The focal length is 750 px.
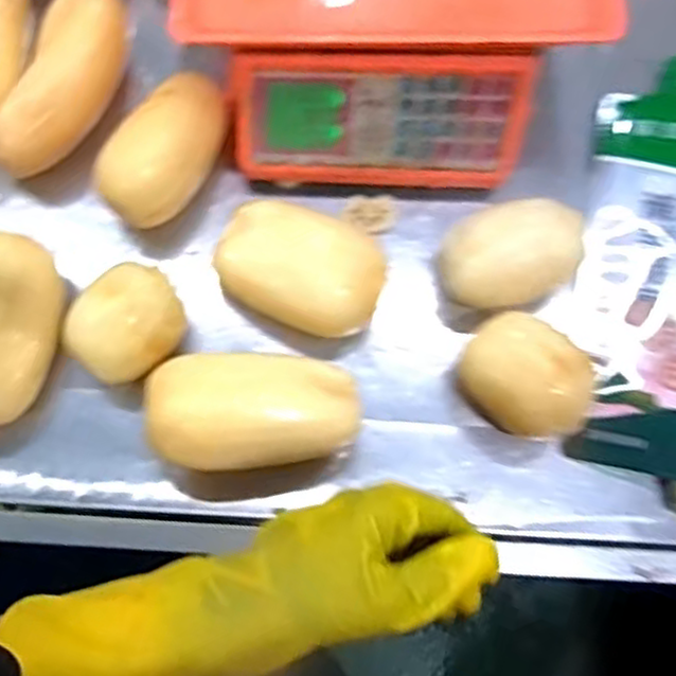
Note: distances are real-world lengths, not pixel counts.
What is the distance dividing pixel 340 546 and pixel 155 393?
190 millimetres

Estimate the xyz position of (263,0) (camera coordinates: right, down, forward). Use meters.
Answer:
(-0.054, -0.238, 0.517)

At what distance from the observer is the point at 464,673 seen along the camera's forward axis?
1.22 metres

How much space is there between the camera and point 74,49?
0.54m

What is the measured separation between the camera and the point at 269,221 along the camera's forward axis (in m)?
0.53

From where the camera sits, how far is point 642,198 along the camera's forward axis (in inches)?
23.25

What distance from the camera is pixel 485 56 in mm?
533

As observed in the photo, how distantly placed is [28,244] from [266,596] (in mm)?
314

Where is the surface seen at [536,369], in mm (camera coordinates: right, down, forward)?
(128, 20, 510)

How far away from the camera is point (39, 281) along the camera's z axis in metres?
0.51

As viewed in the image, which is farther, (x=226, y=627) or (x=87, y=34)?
(x=87, y=34)

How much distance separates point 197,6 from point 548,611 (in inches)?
41.83

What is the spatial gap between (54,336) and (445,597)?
1.056 ft

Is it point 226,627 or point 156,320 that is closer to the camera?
point 226,627

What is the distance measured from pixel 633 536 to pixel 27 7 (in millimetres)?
611

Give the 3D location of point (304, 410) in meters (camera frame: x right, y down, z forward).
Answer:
(-0.024, 0.048, 0.507)

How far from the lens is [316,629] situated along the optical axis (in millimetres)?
352

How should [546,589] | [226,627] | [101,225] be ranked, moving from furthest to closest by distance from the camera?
1. [546,589]
2. [101,225]
3. [226,627]

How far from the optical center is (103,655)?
32.9 centimetres

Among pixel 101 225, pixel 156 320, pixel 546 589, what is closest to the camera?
pixel 156 320

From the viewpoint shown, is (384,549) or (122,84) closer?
(384,549)

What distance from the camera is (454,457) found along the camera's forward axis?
55.5cm

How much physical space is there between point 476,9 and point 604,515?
36.5cm
